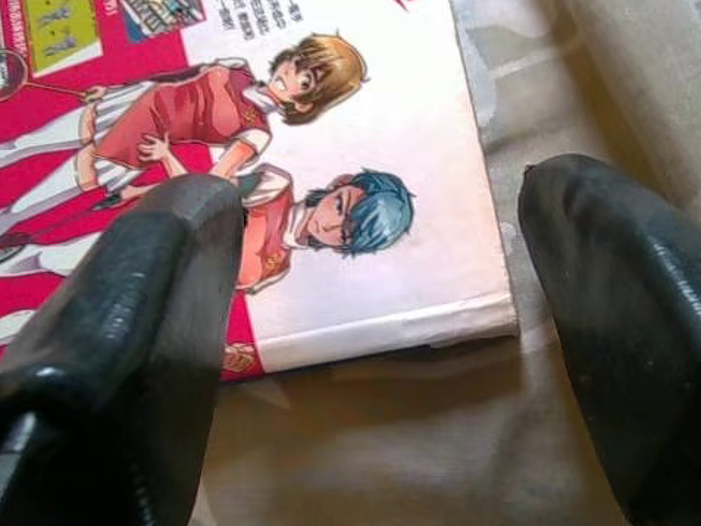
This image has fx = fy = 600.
From the viewpoint of this photo, the spot at pixel (x=573, y=84) is 11.8 centimetres away.
Of the spot at pixel (x=351, y=75) and the spot at pixel (x=673, y=246), the more distant from the viewpoint is the spot at pixel (x=351, y=75).
Seen from the camera, the spot at pixel (x=318, y=229) lies at a depth of 12.2 centimetres.
From the camera's viewpoint, the farther of the spot at pixel (x=254, y=522) and the spot at pixel (x=199, y=91) is the spot at pixel (x=199, y=91).
Straight-line distance, the spot at pixel (x=351, y=75) to the spot at pixel (x=573, y=84): 4.8 centimetres.
